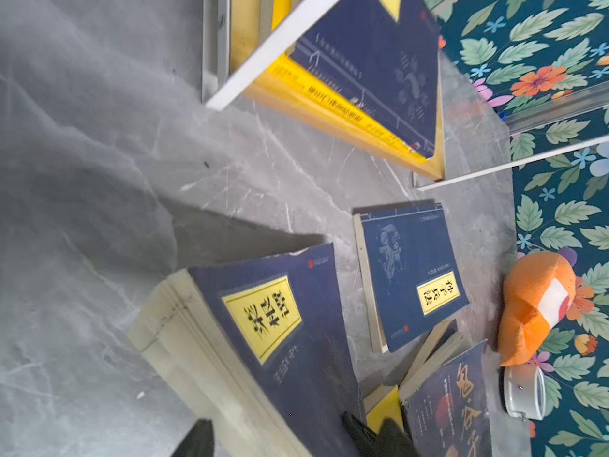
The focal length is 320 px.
Operator: Which side of centre would the orange plush shark appear on in a copy of this photo wrongly mirrored left-to-right twice, right or left?
Robot: right
Operator: Splitting the image down the middle and listing items per half, on which half's list, right or left, does the orange plush shark appear?
Robot: right
